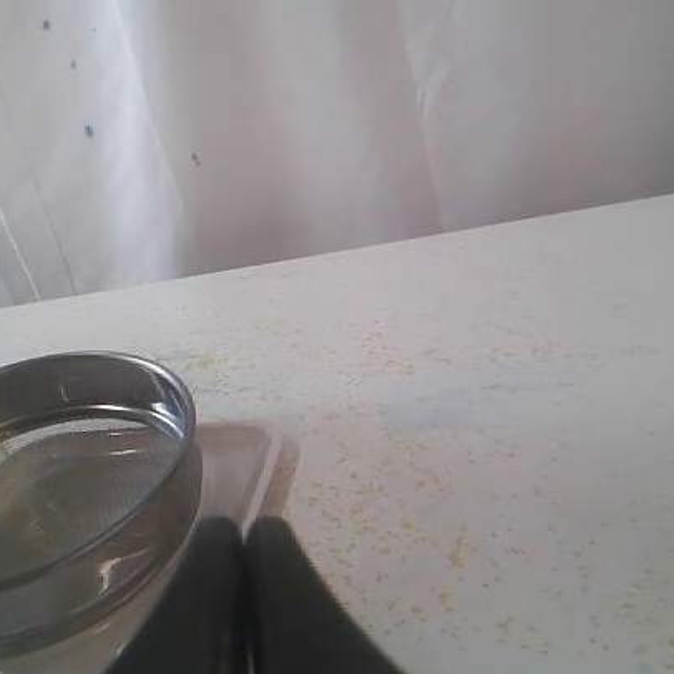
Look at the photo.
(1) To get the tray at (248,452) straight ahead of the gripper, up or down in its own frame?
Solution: down
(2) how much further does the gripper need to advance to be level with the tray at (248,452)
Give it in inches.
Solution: 13.5 inches
